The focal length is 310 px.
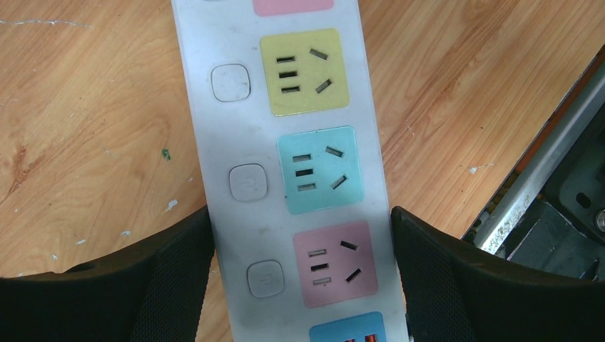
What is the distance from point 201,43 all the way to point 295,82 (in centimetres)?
4.0

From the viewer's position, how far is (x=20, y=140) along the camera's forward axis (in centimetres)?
14.4

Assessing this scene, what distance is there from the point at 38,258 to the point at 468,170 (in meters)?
0.226

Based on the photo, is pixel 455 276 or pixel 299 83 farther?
pixel 299 83

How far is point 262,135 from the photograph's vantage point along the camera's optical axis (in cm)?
12.6

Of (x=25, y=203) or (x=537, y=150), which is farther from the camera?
(x=537, y=150)

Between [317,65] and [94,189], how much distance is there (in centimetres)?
12.2

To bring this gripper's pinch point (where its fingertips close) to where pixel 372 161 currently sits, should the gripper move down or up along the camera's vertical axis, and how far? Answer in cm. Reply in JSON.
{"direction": "up", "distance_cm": 2.4}

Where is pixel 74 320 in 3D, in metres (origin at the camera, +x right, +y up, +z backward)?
(-0.044, -0.028, -0.058)

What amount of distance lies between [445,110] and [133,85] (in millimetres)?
162

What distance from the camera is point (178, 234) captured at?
0.345 feet

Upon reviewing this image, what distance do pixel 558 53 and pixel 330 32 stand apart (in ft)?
0.475

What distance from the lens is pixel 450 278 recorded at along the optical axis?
0.289 ft

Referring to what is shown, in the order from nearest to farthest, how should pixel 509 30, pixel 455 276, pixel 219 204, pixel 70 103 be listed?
pixel 455 276, pixel 219 204, pixel 70 103, pixel 509 30

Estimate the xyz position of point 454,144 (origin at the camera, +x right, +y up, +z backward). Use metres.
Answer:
(0.081, 0.017, -0.171)

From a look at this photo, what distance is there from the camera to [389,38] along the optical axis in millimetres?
164

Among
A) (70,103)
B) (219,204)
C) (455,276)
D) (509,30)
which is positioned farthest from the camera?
(509,30)

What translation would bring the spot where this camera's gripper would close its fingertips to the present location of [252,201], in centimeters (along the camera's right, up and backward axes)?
(-2.2, 0.7, 2.3)

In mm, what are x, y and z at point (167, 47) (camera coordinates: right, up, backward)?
(-69, 62, -150)

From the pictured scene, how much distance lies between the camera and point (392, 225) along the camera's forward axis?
0.468ft

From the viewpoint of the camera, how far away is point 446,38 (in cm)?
16.8

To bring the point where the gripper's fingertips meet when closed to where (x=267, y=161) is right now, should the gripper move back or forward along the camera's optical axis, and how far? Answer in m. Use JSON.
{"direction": "back", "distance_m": 0.022}

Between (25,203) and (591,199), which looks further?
(591,199)

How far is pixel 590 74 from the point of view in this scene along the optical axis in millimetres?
180

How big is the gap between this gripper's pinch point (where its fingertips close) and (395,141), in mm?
63

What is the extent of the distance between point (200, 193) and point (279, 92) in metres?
0.067

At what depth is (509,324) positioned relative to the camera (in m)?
0.063
